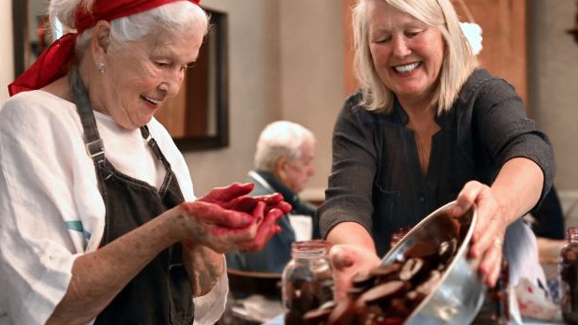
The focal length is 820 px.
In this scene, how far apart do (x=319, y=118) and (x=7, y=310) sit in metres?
4.18

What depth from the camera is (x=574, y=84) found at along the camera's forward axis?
4.98 metres

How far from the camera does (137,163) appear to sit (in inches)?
71.9

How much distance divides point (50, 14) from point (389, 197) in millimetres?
947

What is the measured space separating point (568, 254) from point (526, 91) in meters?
3.64

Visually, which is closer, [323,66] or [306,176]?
[306,176]

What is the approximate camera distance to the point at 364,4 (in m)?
2.04

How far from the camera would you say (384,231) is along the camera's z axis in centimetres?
215

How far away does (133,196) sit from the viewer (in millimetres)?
1770

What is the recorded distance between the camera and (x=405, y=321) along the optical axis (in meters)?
1.09

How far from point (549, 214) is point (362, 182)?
2708mm

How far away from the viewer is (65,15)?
73.9 inches

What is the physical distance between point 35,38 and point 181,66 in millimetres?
1891

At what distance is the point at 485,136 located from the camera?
1.96 meters

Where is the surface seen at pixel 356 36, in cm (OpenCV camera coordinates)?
(18, -33, 216)

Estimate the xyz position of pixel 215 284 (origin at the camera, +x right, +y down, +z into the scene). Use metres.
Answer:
(-0.18, 0.29, 1.96)

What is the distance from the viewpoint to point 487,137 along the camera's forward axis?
1.95 metres

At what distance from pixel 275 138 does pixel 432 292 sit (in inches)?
124

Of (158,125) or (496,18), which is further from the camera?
(496,18)

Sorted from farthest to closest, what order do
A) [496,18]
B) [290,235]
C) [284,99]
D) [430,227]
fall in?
[284,99]
[496,18]
[290,235]
[430,227]

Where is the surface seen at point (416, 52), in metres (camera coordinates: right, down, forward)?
(0.31, -0.27, 1.99)

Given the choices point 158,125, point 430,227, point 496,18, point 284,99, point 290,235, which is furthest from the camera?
point 284,99

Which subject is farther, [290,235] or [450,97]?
[290,235]
